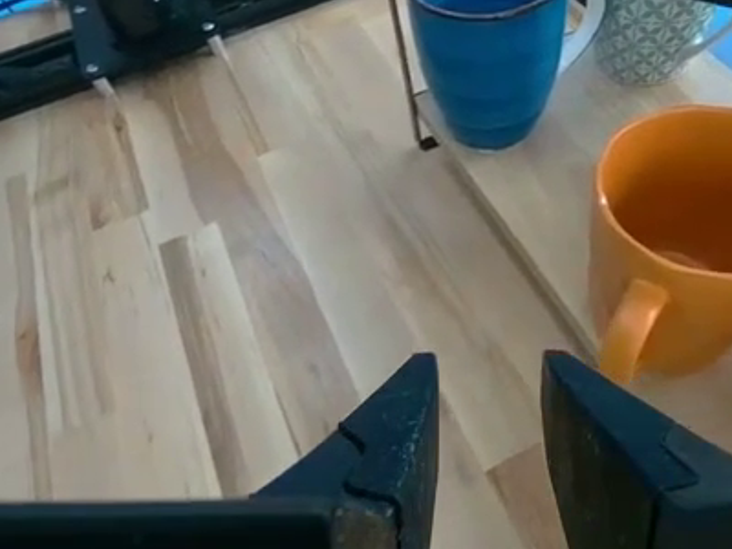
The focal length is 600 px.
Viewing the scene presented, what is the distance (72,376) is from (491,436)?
26.4 cm

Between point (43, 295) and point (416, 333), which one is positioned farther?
point (43, 295)

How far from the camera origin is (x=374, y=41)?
53.6 centimetres

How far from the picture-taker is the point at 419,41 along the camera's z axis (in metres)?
0.324

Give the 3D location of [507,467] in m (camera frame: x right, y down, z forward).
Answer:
(0.075, 0.101, 0.305)

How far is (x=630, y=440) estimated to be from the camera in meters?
0.068

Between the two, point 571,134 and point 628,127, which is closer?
point 628,127

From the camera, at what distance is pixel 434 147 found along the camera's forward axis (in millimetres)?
446

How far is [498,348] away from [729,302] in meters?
0.157

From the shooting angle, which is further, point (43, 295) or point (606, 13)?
point (43, 295)

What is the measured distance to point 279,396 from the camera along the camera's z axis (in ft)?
1.170

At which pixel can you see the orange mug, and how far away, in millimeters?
[716, 235], 265 millimeters

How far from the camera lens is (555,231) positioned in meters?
0.328

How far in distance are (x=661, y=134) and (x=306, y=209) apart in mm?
259

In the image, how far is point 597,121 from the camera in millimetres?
367

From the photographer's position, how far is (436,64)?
1.061 ft

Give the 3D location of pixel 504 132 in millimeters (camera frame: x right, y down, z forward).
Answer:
(84, -86, 352)

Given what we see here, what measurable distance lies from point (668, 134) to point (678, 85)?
0.551 feet
